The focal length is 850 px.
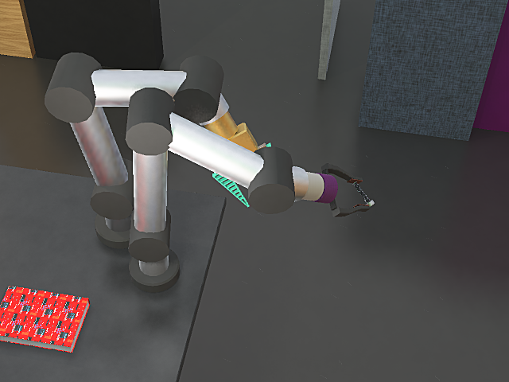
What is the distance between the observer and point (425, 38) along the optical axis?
319.4cm

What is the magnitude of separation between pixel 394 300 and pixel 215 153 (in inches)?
60.46

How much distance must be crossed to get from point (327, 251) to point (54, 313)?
4.594 ft

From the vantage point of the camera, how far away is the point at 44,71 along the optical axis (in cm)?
380.1

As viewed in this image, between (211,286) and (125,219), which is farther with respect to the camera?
(211,286)

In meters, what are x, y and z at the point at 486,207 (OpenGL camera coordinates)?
(0.898, -0.063, -3.302)

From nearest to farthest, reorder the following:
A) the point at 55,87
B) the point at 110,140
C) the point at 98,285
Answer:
the point at 55,87
the point at 110,140
the point at 98,285

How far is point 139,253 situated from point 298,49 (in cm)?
219.7

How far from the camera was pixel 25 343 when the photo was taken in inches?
75.76

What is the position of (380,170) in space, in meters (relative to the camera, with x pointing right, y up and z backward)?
(0.506, 0.081, -3.424)

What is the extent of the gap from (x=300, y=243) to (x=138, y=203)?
1.418 m

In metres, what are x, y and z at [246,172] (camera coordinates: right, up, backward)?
(-0.016, 0.037, -1.667)

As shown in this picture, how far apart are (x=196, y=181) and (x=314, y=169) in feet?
1.558

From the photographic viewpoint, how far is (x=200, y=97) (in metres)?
1.828

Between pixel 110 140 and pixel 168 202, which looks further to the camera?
pixel 168 202

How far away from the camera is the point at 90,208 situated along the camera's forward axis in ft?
7.210

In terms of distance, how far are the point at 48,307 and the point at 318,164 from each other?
169.3cm

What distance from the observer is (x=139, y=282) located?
2007 millimetres

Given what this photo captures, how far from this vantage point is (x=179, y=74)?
1.846 m

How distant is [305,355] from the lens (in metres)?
2.860

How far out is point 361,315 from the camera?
2.968 meters

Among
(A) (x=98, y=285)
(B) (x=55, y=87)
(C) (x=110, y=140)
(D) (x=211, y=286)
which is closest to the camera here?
(B) (x=55, y=87)

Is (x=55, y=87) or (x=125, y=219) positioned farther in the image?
(x=125, y=219)
